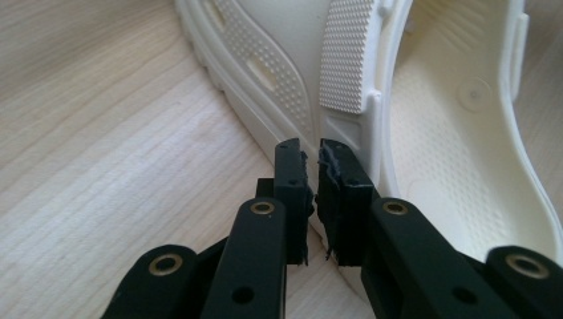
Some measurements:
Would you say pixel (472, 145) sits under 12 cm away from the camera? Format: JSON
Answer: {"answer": false}
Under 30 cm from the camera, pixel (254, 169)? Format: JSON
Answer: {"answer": true}
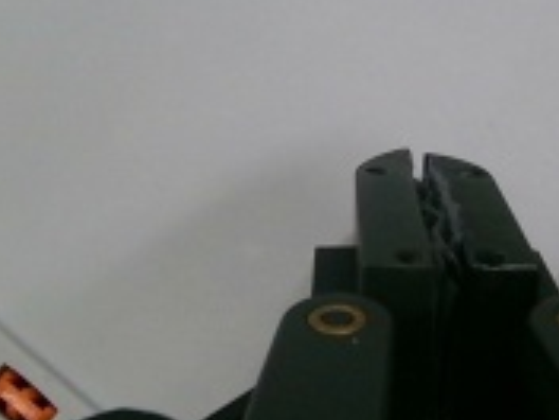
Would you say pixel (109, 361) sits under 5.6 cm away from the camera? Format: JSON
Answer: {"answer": false}
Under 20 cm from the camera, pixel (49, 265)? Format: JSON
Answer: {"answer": true}
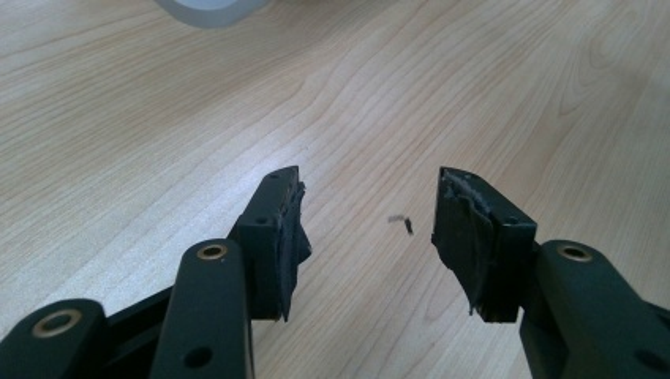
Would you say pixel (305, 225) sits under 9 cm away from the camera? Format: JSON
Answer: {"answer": false}
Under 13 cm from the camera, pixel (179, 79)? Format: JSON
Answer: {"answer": false}
